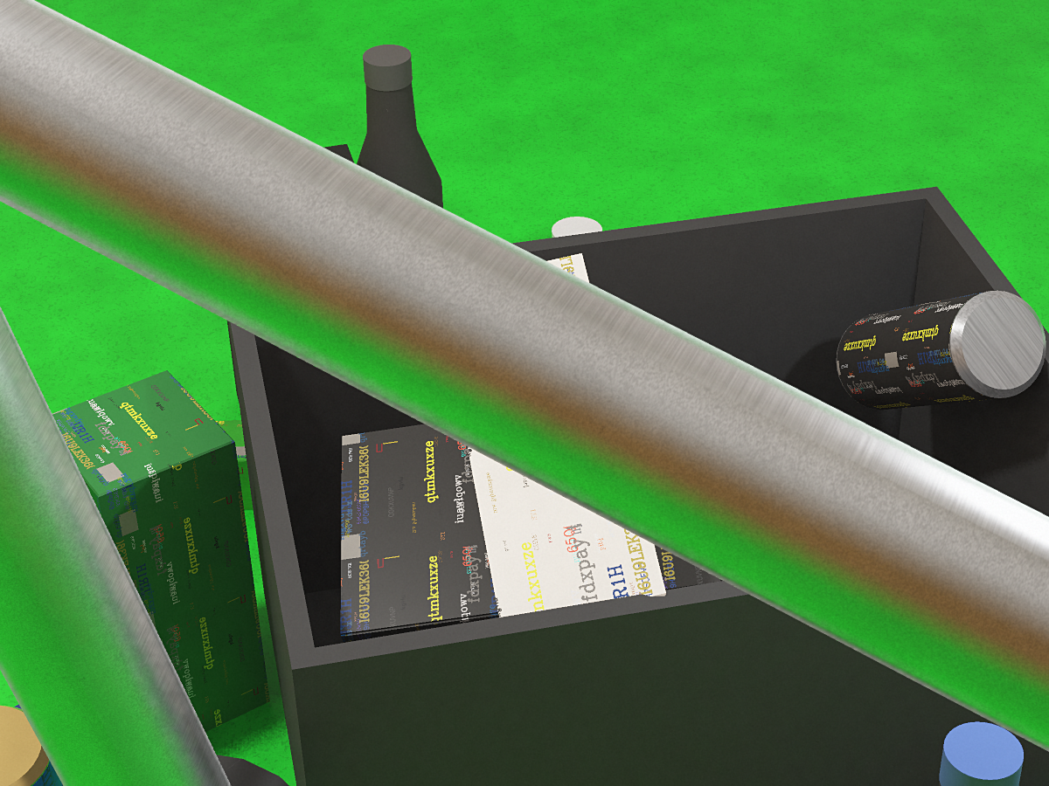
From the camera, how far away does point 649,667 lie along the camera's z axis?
0.87m

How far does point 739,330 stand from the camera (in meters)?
1.14

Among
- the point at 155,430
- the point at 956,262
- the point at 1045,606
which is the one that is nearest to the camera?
the point at 1045,606

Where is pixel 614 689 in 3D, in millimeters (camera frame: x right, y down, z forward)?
(39, 129, 870)

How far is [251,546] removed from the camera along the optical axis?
1224mm

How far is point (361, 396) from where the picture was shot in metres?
1.11

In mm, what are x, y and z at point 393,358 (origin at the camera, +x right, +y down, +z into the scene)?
(-35, -9, 533)

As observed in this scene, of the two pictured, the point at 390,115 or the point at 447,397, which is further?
the point at 390,115

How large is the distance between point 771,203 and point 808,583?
1042 millimetres

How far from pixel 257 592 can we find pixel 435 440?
0.810ft

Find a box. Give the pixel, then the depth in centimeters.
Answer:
(177,533), 101.5 centimeters

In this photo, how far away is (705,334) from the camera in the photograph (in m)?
1.14

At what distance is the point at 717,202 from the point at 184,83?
39.89 inches

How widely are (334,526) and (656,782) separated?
0.32 metres

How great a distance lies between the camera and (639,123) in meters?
1.64

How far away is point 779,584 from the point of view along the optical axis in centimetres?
52.4

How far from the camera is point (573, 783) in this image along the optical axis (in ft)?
2.95

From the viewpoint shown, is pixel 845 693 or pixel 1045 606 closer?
pixel 1045 606
